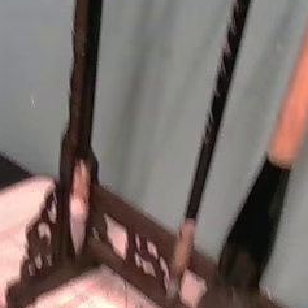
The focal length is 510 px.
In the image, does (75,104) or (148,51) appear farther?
(148,51)

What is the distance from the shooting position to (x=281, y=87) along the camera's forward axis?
355 millimetres

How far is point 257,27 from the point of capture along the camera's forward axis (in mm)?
353

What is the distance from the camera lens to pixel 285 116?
0.216 meters

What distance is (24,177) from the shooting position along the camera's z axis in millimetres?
531

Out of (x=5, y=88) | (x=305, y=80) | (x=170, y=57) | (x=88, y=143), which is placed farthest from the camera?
(x=5, y=88)

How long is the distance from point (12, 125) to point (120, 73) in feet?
0.558

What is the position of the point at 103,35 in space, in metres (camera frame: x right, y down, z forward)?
(-0.042, -0.099, 0.440)

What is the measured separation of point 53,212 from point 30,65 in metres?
0.199

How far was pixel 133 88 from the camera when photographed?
0.438 m

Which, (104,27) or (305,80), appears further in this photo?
(104,27)

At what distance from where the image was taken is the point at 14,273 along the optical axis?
0.414 meters

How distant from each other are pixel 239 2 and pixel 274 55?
0.426 feet

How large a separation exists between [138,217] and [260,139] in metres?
0.113

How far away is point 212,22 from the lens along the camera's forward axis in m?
0.375

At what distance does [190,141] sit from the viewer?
0.418m

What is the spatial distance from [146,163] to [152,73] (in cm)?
8.0

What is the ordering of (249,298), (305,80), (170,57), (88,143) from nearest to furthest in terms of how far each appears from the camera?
(305,80) → (249,298) → (88,143) → (170,57)

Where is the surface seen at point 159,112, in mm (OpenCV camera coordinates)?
(5, -34, 428)

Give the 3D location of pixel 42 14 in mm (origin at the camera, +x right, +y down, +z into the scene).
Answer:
(-101, -126, 477)

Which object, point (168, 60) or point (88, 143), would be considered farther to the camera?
point (168, 60)

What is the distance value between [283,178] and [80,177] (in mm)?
147

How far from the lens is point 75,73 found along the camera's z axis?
30.6 centimetres
